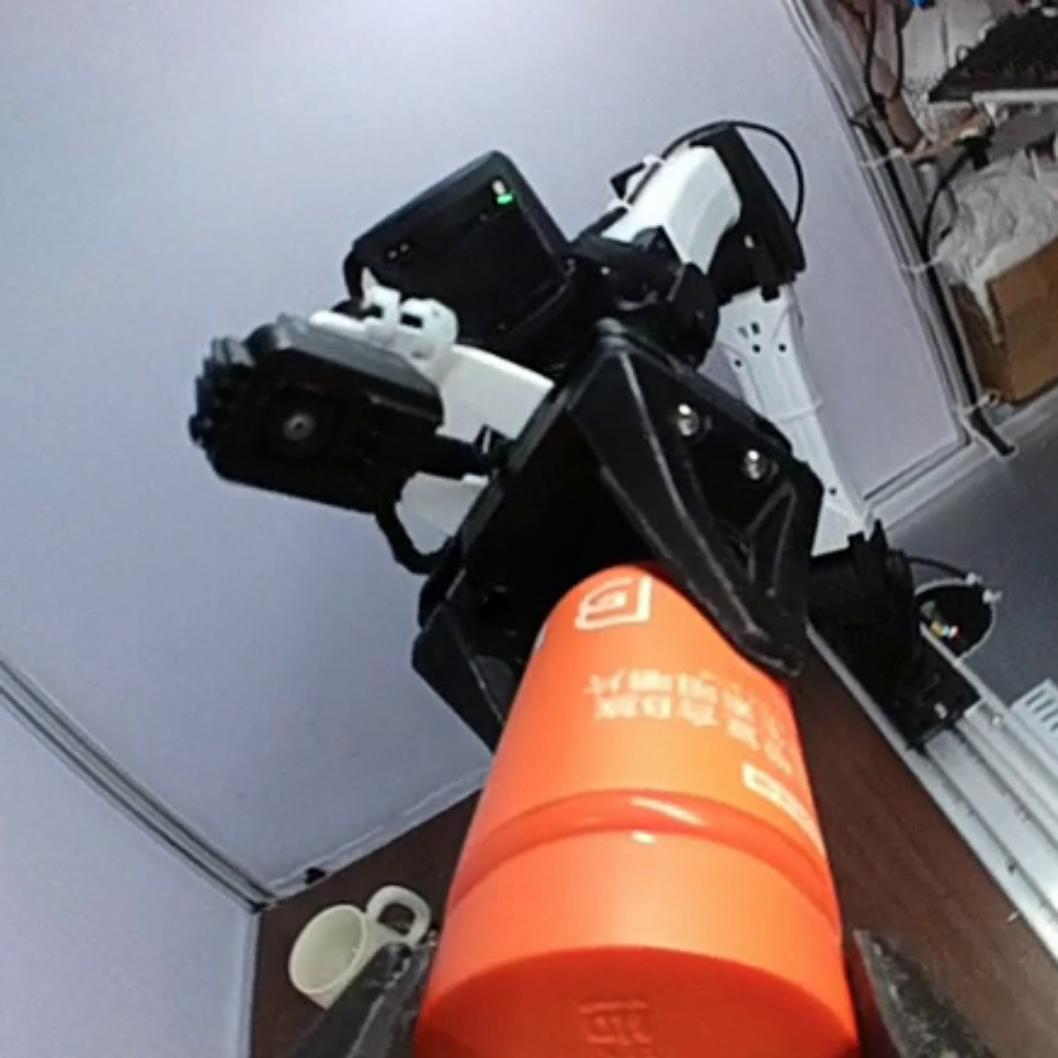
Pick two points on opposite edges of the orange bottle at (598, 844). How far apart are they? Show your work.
True size ≈ 4.4 cm
Edge pixels: (464, 844), (821, 844)
Apparent size = 821 − 464 = 357 px
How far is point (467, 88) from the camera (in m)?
0.588
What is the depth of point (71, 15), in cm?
46.7
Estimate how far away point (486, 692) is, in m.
0.185
